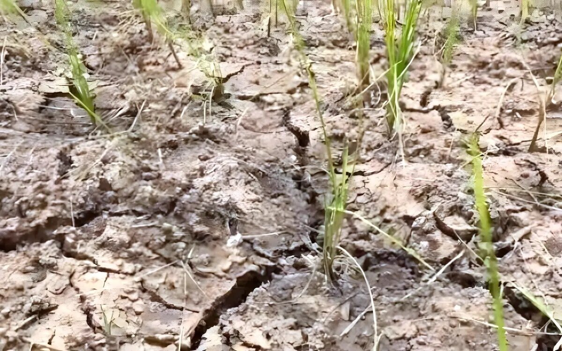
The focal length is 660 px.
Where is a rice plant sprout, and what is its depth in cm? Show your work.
Position in the image: (449, 43)
Opposite edges: (440, 86), (456, 10)
Size in pixels = √((456 − 440)² + (86 − 10)²) = 78 px
True size ≈ 17.0 cm
Depth = focal length × true size ÷ size in pixels = 660 × 17.0 ÷ 78 = 143.8 cm
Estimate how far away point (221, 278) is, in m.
1.149
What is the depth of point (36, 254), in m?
1.170
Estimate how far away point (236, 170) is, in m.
1.268
